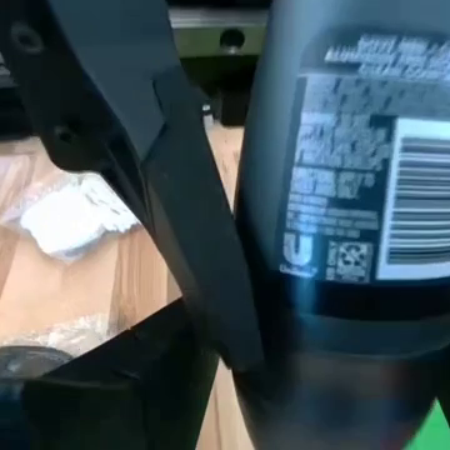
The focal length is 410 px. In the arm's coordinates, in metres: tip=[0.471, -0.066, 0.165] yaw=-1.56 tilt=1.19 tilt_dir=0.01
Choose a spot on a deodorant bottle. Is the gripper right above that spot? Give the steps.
Deodorant bottle: at (380, 188)
Going straight down, the gripper lands: below the image
Gap right in the image: about 0.004 m
Gap up in the image: about -0.020 m (measured parallel to the ground, though from here the point appears above the landing spot)
Image right, in the arm's axes = (cos(yaw), sin(yaw)) = (cos(-1.56), sin(-1.56)) = (0.011, -1.000)
Image up, in the arm's axes = (-sin(yaw), cos(yaw)) = (1.000, 0.011)
Move = gap right * image right + gap up * image up = 0.004 * (0.011, -1.000) + (-0.020) * (1.000, 0.011) = (-0.020, -0.004) m
Target = tip + move = (0.471, -0.066) + (-0.020, -0.004) = (0.451, -0.070) m
Distance to move = sqrt((-0.020)^2 + (-0.004)^2) = 0.02040 m
Lined up (within 0.02 m)? 0.02040 >= 0.02, so no
